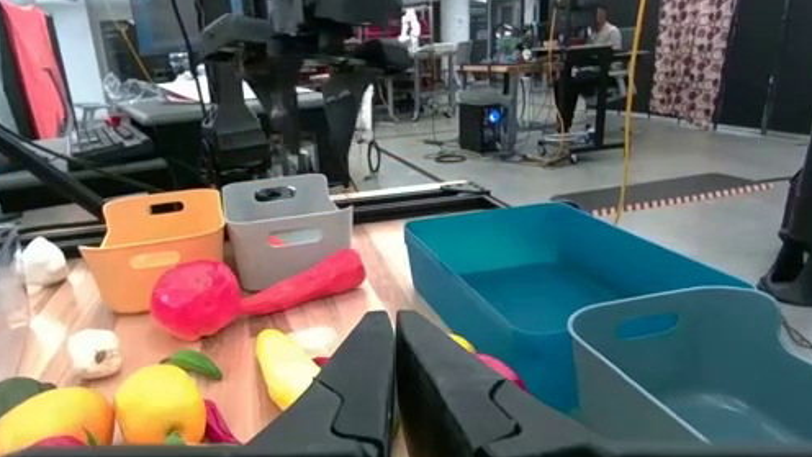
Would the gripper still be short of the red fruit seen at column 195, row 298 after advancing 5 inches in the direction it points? yes
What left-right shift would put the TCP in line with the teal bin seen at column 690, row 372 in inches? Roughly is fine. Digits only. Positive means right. 9
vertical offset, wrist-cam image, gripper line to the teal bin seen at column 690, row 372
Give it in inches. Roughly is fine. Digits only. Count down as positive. 6
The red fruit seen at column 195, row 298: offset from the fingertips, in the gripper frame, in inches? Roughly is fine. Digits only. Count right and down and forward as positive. -6, 6, 13
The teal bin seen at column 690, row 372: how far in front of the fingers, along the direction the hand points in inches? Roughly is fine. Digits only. 8
